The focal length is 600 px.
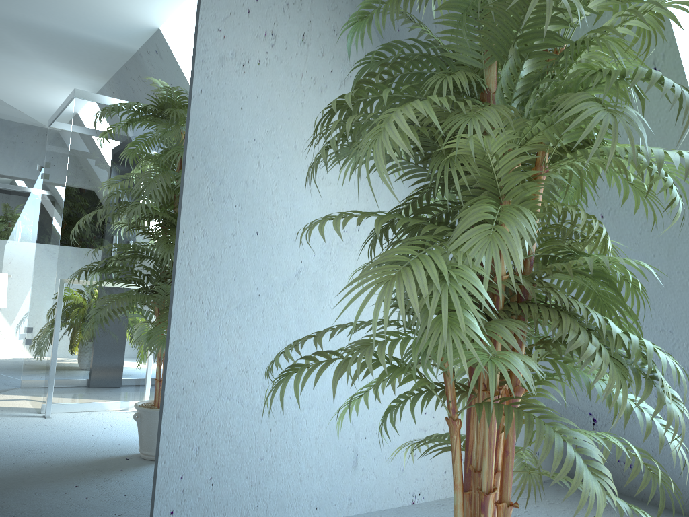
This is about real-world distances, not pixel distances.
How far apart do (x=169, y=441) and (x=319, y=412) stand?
1.93ft

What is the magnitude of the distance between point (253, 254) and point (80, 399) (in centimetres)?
73

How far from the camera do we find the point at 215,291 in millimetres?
2080

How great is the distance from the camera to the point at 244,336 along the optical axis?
2.14 meters

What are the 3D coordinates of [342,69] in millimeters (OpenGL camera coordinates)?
(-9, 760, -2403)

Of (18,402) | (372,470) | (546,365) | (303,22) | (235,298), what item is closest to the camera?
(18,402)

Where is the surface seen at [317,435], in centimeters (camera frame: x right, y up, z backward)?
(-10, -69, -231)

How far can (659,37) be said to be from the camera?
5.67 ft

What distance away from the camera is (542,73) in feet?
4.12

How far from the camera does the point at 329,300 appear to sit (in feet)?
7.71

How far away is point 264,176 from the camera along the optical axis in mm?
2194

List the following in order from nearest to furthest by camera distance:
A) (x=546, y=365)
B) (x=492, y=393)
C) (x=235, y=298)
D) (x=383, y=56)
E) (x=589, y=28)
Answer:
(x=492, y=393) < (x=383, y=56) < (x=589, y=28) < (x=235, y=298) < (x=546, y=365)

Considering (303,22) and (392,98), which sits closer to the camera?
(392,98)

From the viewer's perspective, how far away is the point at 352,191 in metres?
2.42

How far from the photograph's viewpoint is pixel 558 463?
106 cm

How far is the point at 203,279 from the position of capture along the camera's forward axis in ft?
6.74

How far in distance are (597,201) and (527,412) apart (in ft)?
4.07

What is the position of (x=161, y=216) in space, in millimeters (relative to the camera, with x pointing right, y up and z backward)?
(-610, 140, -1992)

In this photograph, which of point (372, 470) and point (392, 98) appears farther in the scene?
point (372, 470)

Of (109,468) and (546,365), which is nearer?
(109,468)

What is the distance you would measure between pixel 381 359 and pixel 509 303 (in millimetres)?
375

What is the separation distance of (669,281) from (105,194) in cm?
195

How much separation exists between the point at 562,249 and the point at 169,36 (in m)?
1.47
